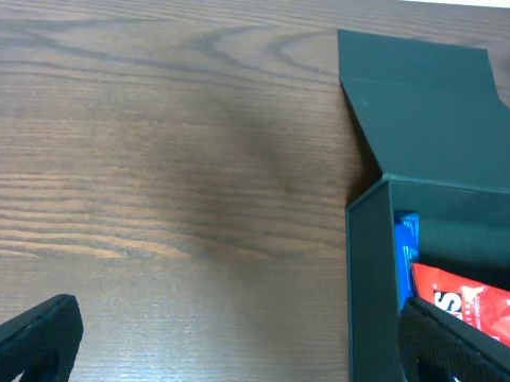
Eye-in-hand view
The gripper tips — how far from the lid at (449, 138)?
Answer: The gap is 12.4 in.
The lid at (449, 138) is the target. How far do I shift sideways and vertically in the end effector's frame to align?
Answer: Move the gripper 7.9 in right and 1.0 in down.
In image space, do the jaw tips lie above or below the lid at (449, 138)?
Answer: The jaw tips appear below the lid at (449, 138) in the photo.
